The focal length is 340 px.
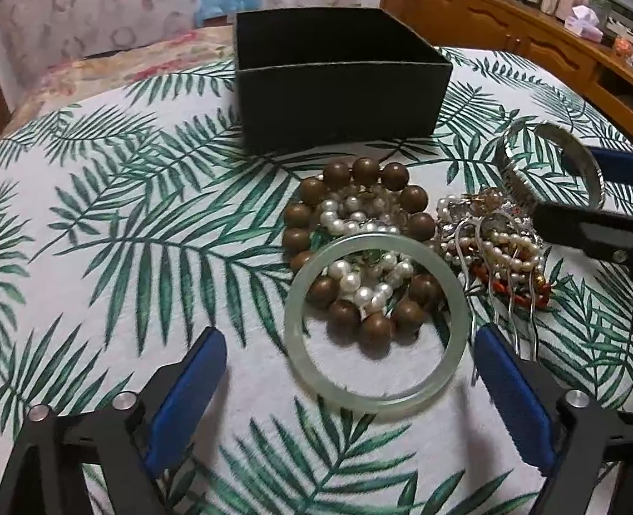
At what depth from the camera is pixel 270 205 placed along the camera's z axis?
17.8cm

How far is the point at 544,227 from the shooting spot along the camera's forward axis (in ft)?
0.36

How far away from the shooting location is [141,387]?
0.12m

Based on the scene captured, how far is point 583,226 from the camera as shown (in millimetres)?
97

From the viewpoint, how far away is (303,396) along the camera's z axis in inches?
4.87

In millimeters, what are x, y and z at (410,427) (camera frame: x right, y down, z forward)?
(34, 66, 116)

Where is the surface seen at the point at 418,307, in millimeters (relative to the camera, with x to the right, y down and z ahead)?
(41, 20, 133)

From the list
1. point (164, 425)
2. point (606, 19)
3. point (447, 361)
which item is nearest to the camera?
point (164, 425)

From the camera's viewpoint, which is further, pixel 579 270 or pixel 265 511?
pixel 579 270

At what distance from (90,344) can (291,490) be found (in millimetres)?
105

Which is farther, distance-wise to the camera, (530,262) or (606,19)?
(606,19)

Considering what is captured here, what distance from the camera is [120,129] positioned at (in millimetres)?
220

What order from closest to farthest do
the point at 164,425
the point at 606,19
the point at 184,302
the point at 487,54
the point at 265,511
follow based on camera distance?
the point at 164,425
the point at 265,511
the point at 184,302
the point at 487,54
the point at 606,19

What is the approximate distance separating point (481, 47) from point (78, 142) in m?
1.61

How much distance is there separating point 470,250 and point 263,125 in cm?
12.9

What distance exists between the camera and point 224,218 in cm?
17.2

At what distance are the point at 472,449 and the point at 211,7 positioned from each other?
6.869 ft

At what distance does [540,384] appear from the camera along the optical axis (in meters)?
0.07

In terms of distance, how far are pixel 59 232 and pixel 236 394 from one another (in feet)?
0.48

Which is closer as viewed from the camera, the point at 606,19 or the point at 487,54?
the point at 487,54

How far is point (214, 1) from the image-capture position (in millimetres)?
1456

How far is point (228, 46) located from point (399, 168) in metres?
1.15

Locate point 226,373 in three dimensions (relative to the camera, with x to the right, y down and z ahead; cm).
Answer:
(-3.6, 4.6, 12.7)
